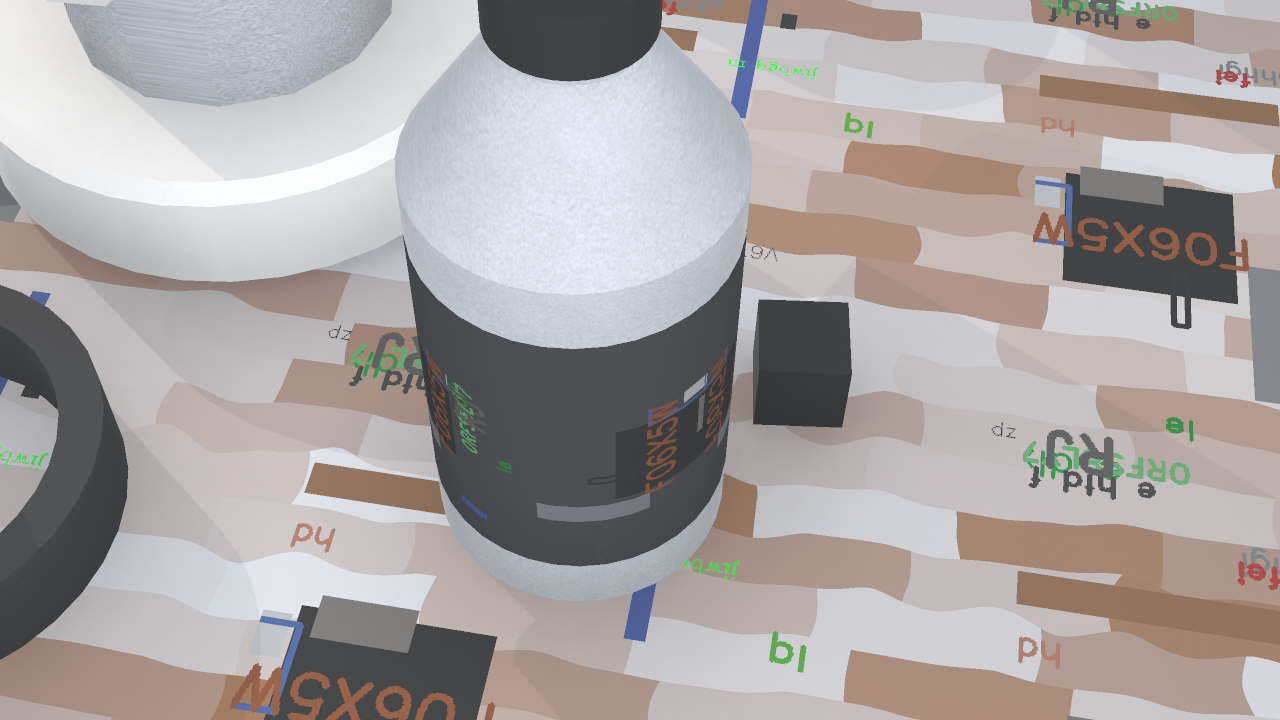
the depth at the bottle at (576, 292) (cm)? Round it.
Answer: 29 cm
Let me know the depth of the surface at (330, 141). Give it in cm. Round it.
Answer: 40 cm
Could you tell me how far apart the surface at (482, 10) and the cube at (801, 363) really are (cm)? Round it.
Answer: 14 cm
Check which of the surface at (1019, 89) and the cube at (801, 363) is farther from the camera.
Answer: the surface at (1019, 89)
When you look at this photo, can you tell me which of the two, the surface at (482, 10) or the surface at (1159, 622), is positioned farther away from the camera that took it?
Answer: the surface at (1159, 622)
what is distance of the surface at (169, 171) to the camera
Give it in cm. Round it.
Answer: 40 cm
